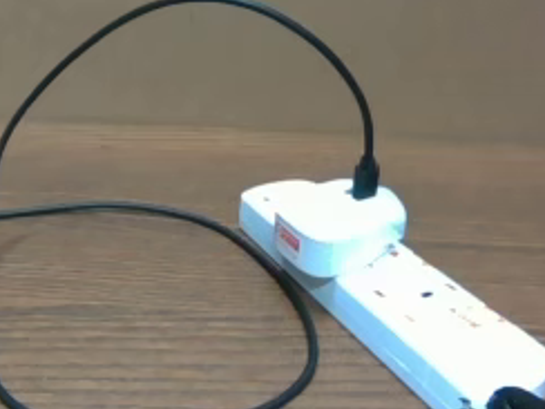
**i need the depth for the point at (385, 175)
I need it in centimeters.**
Approximately 58.1 cm.

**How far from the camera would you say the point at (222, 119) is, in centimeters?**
About 63.1 cm.

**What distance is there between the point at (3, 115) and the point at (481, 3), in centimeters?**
About 40.7 cm apart.

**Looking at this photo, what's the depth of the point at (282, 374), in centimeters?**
It's roughly 37.4 cm from the lens.

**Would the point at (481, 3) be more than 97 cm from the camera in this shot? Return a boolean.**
false

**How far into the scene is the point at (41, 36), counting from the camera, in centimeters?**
That's 58.1 cm.

